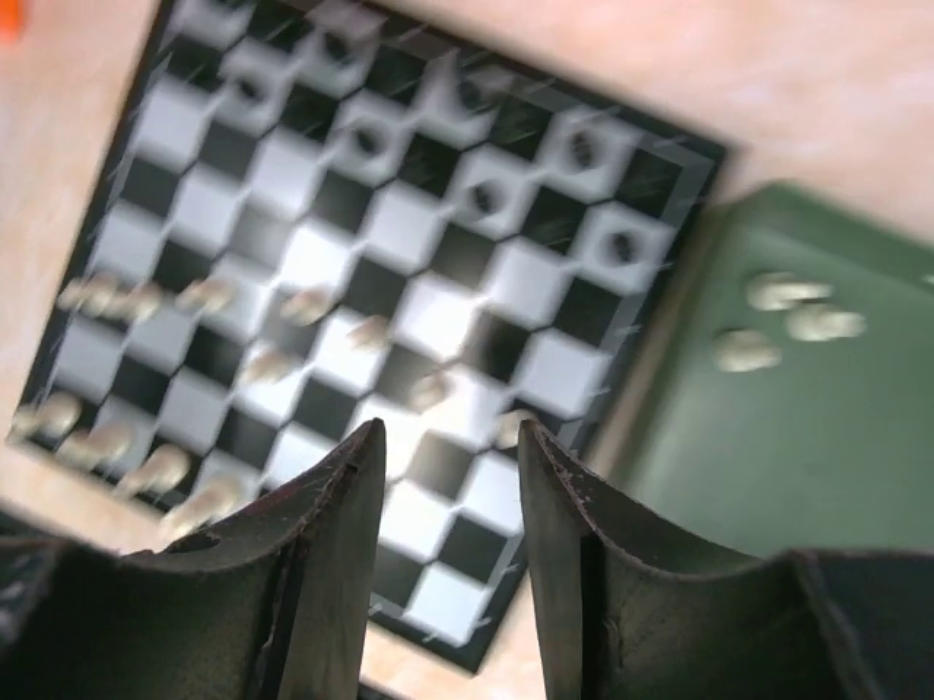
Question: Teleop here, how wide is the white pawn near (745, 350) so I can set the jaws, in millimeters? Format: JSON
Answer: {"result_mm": 19}

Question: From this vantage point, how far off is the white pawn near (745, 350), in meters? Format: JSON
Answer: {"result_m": 0.267}

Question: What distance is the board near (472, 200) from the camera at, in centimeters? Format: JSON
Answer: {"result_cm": 26.5}

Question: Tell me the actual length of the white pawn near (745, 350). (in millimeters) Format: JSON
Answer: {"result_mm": 30}

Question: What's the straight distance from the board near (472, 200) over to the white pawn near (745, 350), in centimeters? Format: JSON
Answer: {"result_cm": 14.6}

